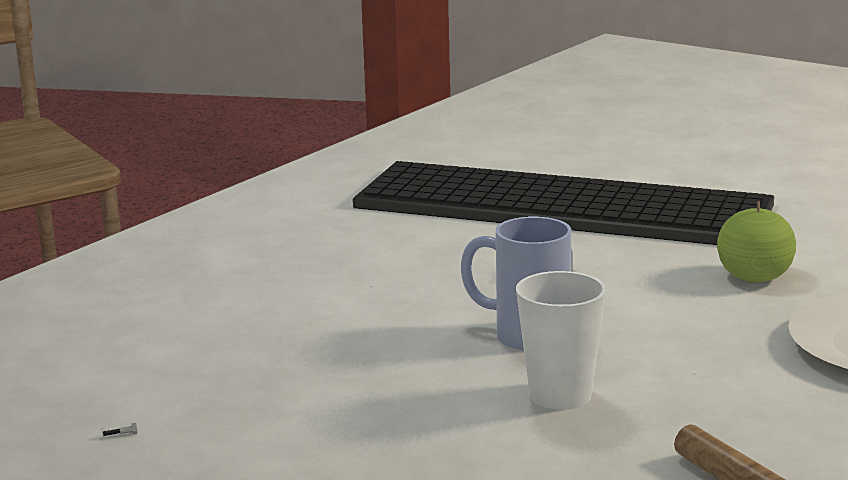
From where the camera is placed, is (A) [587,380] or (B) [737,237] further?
(B) [737,237]

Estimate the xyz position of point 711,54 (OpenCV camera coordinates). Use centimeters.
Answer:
(41.6, -26.9, 229.1)

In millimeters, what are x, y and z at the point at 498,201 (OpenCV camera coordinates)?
(79, -41, 1688)

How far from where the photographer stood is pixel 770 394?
4.223 feet

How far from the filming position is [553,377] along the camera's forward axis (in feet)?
4.13

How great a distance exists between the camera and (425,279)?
1.53 metres

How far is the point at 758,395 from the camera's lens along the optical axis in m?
1.29

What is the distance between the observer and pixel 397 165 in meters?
1.81

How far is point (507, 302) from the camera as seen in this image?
137.1 cm

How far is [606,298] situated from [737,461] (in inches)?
14.20

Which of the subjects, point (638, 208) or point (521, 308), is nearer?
point (521, 308)

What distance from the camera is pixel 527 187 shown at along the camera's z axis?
1.72 m

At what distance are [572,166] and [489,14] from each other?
2.71 meters

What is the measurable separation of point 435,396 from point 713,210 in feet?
1.56

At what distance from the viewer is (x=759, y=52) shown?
4350 millimetres

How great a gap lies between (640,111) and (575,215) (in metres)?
0.43

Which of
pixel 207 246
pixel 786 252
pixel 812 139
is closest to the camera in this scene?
pixel 786 252
